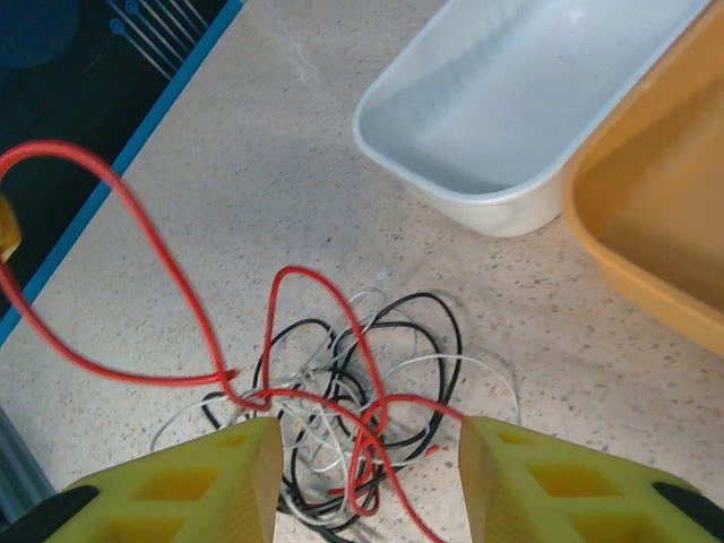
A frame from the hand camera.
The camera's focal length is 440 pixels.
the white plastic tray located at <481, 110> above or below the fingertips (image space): above
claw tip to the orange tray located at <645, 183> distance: 24.9 centimetres
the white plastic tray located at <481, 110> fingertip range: 32.0 centimetres
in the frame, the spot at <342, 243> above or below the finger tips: above
